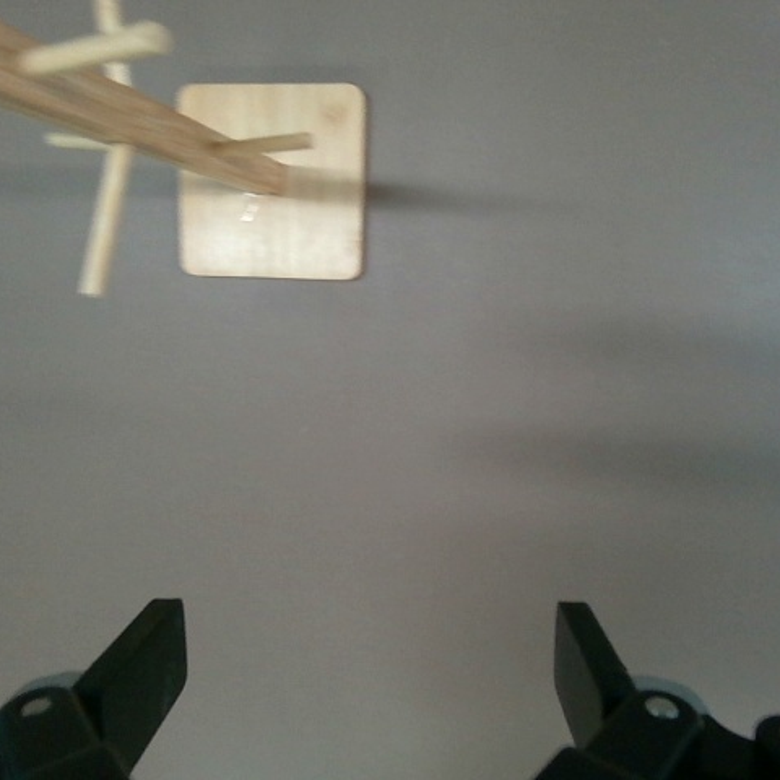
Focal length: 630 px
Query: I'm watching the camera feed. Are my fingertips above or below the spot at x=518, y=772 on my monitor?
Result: In the photo, the fingertips are above the spot at x=518, y=772.
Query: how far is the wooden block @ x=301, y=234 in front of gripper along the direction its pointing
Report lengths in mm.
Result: The fingertips would draw even with the wooden block @ x=301, y=234 after a forward move of 402 mm.
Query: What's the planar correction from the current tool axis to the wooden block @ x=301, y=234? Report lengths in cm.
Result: Aligning the claw with the wooden block @ x=301, y=234 in the gripper's frame takes 8.5 cm to the left and 16.9 cm up.
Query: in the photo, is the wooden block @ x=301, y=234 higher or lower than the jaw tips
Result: In the photo, the wooden block @ x=301, y=234 appears higher than the jaw tips.
